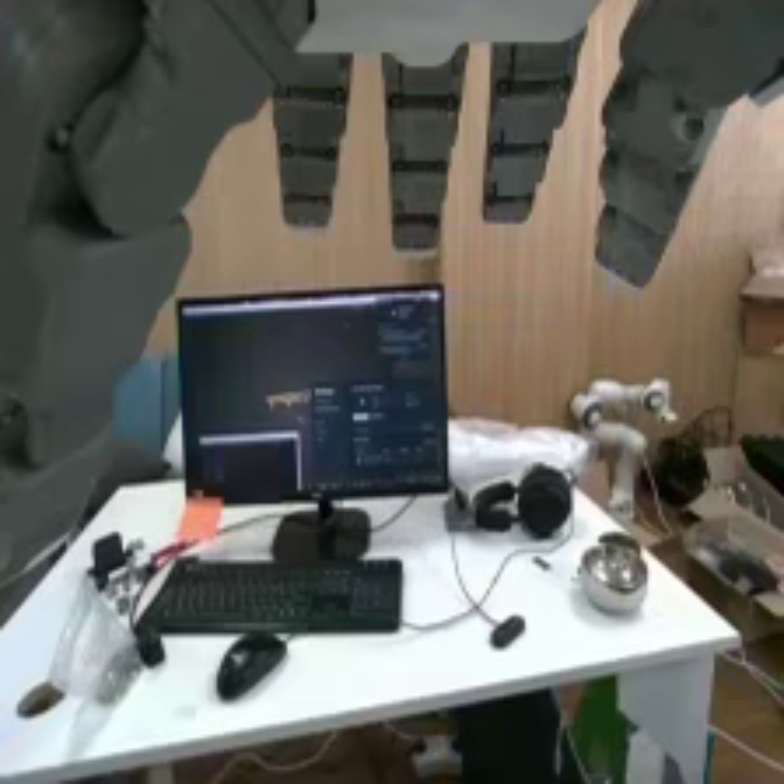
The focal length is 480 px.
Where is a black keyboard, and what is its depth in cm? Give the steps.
Pixel: (201, 596)
Endpoints: (159, 596), (400, 596)
Size in pixels = 400 - 159 = 241 px
Physical size ~ 43.0 cm
Distance from the camera = focal length * physical size / size in pixels = 480 * 43.0 / 241 = 85.6 cm
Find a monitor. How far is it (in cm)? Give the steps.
Pixel: (323, 397)
Endpoints: (183, 419), (445, 407)
Size in pixels = sqrt((445 - 183)**2 + (419 - 407)**2) = 262 px
Physical size ~ 54.0 cm
Distance from the camera = focal length * physical size / size in pixels = 480 * 54.0 / 262 = 98.9 cm
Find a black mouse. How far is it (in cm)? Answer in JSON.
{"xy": [257, 656], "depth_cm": 69.5}
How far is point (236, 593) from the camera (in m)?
0.859
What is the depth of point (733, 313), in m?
3.093
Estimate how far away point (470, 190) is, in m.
2.511
